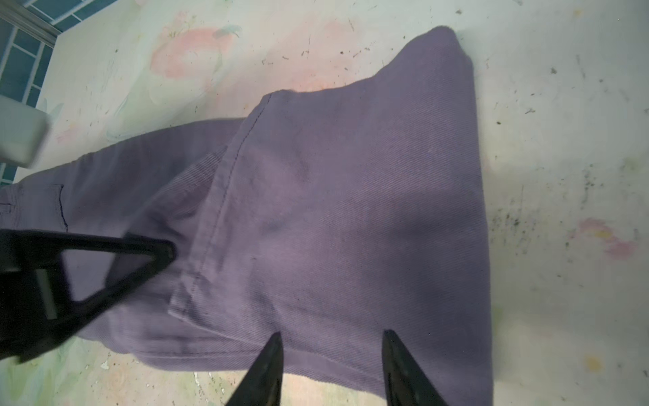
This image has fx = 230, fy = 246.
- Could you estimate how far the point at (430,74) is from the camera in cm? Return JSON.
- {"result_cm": 17.5}
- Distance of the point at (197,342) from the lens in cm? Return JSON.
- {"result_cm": 19.8}
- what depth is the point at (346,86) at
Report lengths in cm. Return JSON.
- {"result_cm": 21.7}
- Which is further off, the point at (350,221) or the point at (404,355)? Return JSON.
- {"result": "point at (350,221)"}
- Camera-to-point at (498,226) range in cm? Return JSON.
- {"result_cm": 16.0}
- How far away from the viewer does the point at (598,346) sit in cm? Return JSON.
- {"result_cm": 13.2}
